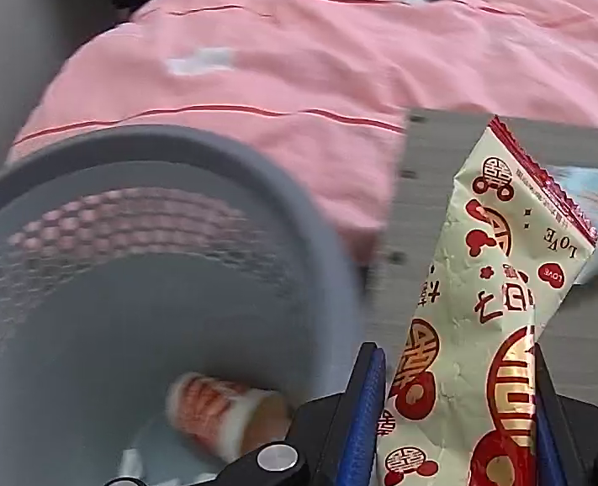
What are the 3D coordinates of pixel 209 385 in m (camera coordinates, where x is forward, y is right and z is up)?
(0.398, -0.075, -0.110)

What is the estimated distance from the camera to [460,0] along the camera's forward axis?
55.6 centimetres

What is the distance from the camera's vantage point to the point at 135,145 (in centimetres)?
28.1

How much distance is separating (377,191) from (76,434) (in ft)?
1.00

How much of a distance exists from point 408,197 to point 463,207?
0.473 feet

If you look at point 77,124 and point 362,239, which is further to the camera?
point 77,124

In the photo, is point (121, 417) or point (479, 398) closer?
point (479, 398)

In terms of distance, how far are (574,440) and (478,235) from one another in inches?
2.00

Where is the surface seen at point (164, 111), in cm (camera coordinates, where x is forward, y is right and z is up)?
(47.3, -13.3, 12.1)

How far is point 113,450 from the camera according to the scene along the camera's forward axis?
15.60 inches

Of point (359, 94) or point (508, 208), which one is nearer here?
point (508, 208)

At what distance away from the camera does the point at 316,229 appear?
0.21 m

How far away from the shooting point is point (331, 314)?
0.19 m

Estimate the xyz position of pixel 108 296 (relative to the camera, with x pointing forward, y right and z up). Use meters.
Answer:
(0.345, -0.135, -0.036)

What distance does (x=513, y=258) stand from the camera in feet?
0.38

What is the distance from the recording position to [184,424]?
1.285 feet

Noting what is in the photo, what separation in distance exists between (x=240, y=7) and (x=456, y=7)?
0.27 metres

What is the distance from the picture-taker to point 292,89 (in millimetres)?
466

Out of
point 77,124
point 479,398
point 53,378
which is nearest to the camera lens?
point 479,398

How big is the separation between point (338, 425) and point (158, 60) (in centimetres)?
52.0

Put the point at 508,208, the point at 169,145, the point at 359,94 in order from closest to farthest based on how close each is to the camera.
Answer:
the point at 508,208 < the point at 169,145 < the point at 359,94

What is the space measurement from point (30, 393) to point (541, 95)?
0.49 metres

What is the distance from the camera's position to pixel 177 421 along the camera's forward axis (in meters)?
0.40
